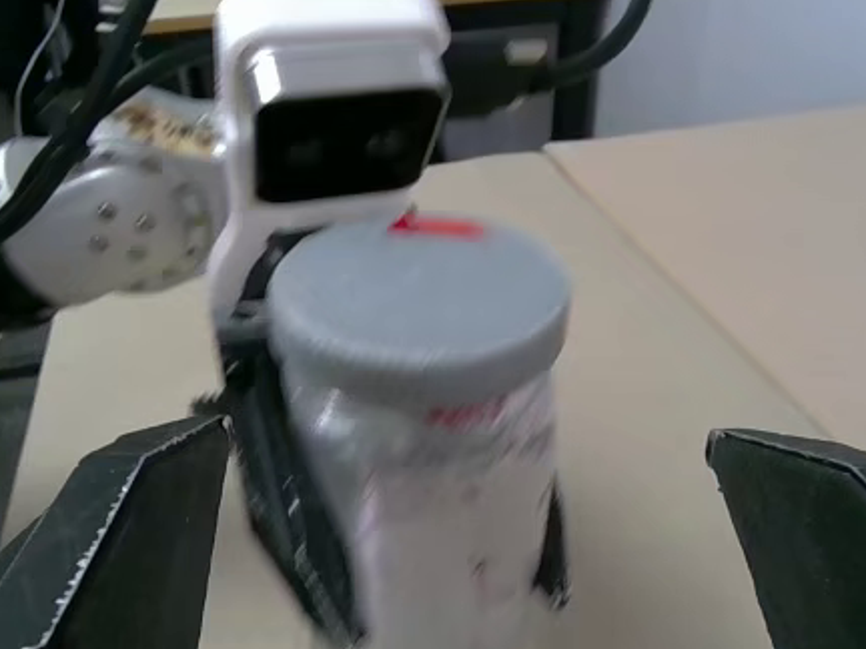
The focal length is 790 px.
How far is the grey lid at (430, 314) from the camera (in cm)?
12.8
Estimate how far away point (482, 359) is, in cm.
11.3
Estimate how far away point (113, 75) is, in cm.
18.3
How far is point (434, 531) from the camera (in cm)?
13.2
